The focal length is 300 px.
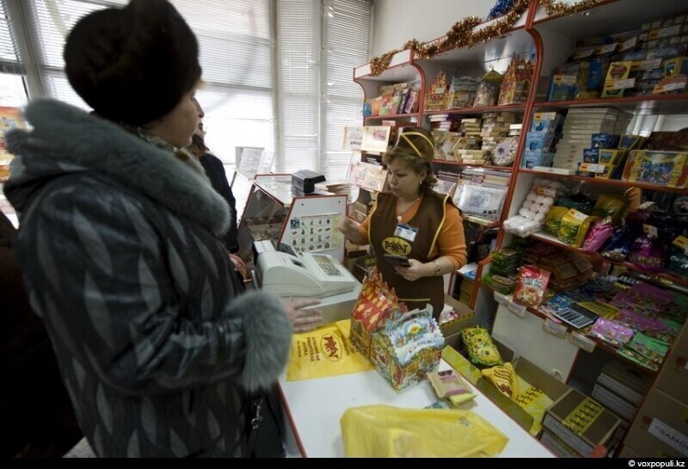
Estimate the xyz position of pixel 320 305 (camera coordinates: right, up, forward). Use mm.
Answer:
(-103, -308, 1299)

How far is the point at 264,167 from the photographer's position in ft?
10.5

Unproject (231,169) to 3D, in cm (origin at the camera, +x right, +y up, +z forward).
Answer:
(-147, 85, 390)

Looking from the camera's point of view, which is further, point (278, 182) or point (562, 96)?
point (278, 182)

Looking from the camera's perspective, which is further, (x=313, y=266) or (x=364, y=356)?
(x=313, y=266)

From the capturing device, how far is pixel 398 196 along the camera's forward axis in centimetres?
167

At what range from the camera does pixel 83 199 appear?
0.50 metres

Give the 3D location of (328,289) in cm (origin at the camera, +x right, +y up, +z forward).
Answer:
(-7, -25, 136)

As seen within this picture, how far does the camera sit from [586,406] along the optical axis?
1720 millimetres

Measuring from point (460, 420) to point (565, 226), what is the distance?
62.7 inches

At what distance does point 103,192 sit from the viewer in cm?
53

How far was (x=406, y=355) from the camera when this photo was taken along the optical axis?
0.98 metres

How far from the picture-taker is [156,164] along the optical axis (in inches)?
23.1

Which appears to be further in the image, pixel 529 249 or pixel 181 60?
pixel 529 249

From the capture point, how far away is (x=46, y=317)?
547mm

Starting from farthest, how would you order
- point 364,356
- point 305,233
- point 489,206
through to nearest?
point 489,206 > point 305,233 > point 364,356

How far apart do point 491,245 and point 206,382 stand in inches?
97.0

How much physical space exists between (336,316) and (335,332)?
0.36 feet

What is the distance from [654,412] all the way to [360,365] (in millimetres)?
1594

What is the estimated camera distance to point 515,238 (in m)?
2.33

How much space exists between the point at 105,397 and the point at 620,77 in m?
2.51

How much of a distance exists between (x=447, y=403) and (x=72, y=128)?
3.86 ft

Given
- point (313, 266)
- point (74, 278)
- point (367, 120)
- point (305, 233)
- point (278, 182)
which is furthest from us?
point (367, 120)
